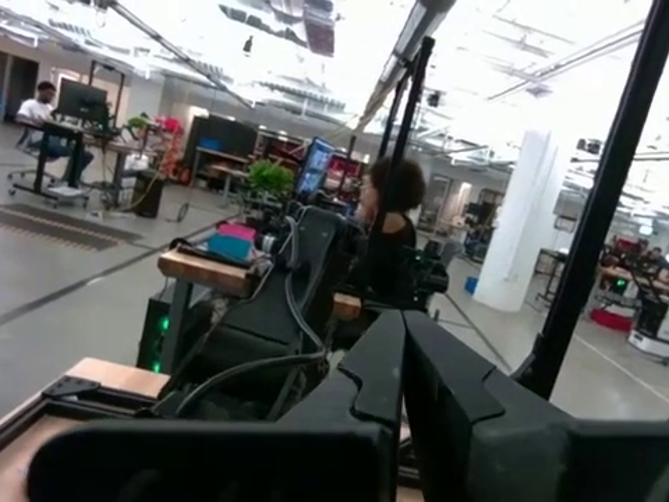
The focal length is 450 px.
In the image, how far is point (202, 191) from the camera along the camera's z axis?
18.232 ft

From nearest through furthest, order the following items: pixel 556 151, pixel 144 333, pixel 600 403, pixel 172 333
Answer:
pixel 172 333, pixel 144 333, pixel 600 403, pixel 556 151

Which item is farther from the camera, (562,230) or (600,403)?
(562,230)

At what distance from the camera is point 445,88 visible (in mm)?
5178

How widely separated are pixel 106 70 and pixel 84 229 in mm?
1949

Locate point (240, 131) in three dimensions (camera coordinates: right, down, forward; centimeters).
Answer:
(-108.6, -139.0, 536.6)

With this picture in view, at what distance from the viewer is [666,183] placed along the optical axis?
4.633 m

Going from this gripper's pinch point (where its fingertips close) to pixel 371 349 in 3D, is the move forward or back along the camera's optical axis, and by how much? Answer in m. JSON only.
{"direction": "back", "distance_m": 0.026}

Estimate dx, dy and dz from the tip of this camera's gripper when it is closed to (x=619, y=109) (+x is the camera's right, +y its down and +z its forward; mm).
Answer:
(394, -225, 513)

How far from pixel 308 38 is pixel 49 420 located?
198.62 inches

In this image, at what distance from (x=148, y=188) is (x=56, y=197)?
0.954 metres

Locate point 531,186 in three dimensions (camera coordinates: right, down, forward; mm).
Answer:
(2187, -718, 4844)

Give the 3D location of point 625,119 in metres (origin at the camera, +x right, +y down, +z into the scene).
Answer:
(0.413, -0.187, 0.608)

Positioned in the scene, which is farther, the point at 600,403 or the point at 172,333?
the point at 600,403

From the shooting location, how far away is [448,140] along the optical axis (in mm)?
5321

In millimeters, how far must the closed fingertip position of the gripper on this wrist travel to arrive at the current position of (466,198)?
5575

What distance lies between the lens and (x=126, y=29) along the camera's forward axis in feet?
17.022

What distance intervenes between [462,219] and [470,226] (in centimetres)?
13.6

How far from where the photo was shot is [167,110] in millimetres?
5390

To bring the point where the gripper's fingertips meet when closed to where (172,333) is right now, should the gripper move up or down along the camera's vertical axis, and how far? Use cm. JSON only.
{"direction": "down", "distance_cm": 32.4}

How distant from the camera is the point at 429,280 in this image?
179.9 centimetres

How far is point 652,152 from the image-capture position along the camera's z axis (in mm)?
4532

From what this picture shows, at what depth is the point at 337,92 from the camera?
5238 mm

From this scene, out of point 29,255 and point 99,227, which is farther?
point 99,227

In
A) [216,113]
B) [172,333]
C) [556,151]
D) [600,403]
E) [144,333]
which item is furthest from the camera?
[216,113]

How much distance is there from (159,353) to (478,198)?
4340 mm

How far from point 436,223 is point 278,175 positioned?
3379 mm
